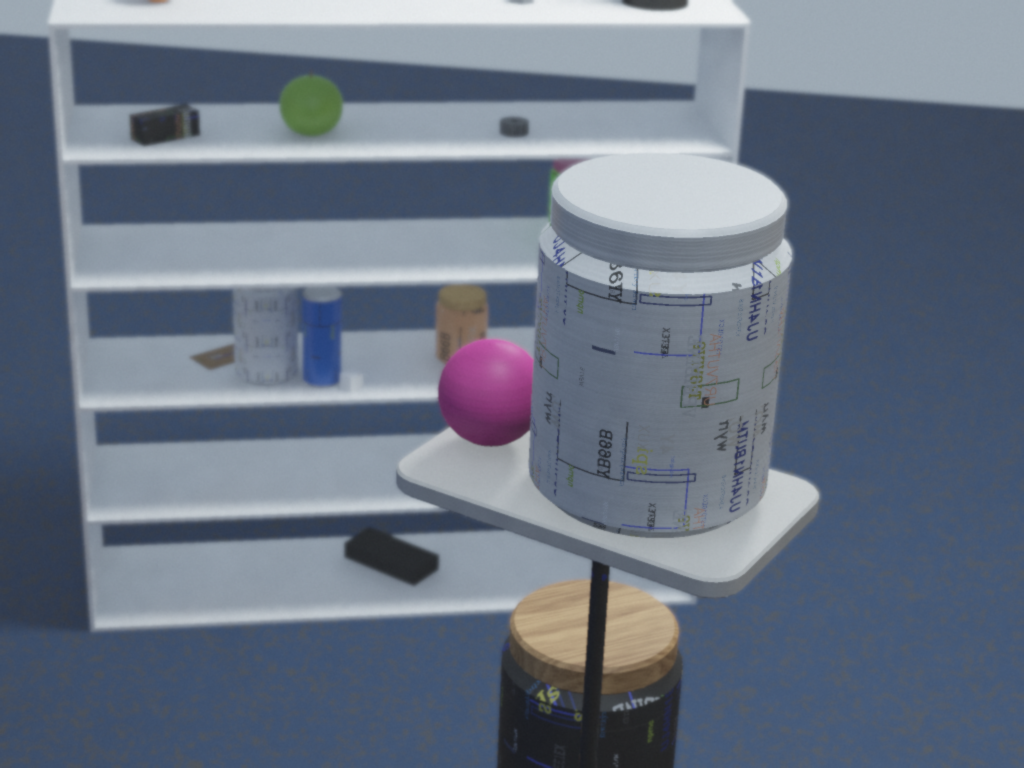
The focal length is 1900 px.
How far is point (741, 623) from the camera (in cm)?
273.8
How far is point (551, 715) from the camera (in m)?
0.852
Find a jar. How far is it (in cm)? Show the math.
Pixel: (658, 342)
Edge pixels: (651, 537), (669, 153)
Size in pixels = sqrt((669 - 651)^2 + (537 - 153)^2) = 384 px
Actual size ≈ 13.4 cm
Depth = focal length * actual size / size in pixels = 1900 * 13.4 / 384 = 66.3 cm
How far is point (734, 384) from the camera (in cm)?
62.6
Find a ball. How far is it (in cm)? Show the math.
Pixel: (487, 392)
Edge pixels: (485, 339), (485, 445)
Size in pixels = 445 - 339 = 106 px
Actual size ≈ 3.9 cm
Depth = focal length * actual size / size in pixels = 1900 * 3.9 / 106 = 69.9 cm
